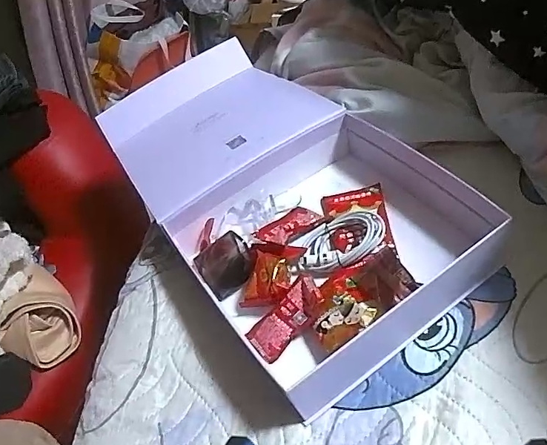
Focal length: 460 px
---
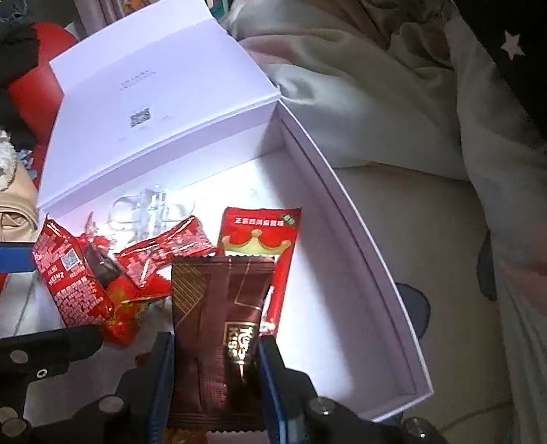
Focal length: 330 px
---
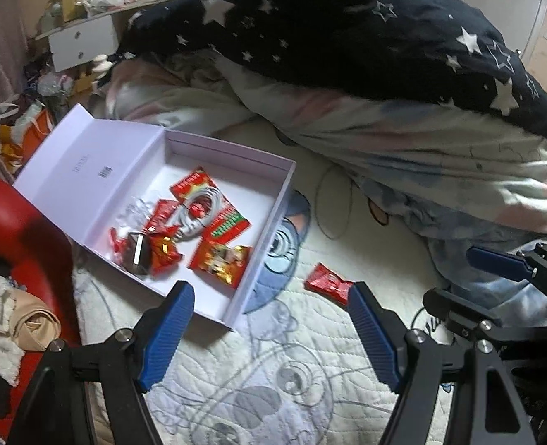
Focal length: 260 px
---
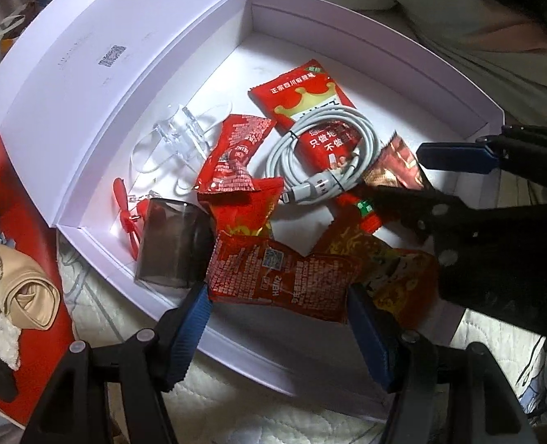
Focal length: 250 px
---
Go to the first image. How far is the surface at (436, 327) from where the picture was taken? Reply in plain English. Looks like 32.0 centimetres.
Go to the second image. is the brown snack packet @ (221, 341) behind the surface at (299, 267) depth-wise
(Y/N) N
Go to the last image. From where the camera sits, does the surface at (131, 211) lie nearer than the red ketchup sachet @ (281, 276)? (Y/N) N
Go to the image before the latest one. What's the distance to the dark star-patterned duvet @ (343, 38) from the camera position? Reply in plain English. About 22.6 centimetres.
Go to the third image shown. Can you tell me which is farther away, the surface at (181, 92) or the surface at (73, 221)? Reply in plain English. The surface at (181, 92) is the more distant one.
